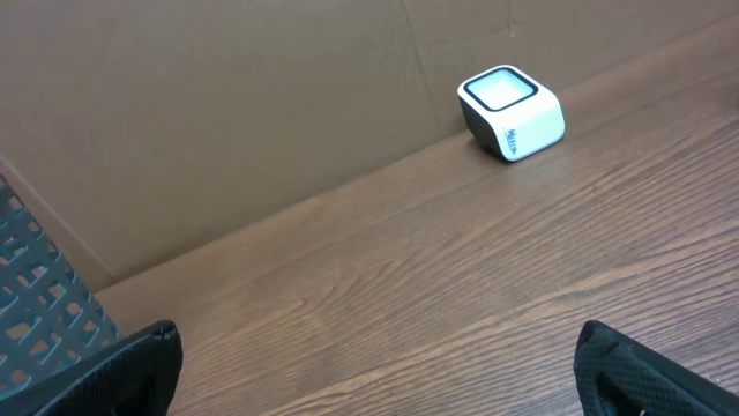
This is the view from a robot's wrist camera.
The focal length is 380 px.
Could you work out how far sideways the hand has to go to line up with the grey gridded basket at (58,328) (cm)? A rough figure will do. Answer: Roughly 25 centimetres left.
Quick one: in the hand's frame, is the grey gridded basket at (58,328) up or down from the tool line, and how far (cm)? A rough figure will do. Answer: You'd move 15 centimetres down.
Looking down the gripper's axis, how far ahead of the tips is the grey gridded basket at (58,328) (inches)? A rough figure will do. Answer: 6 inches.
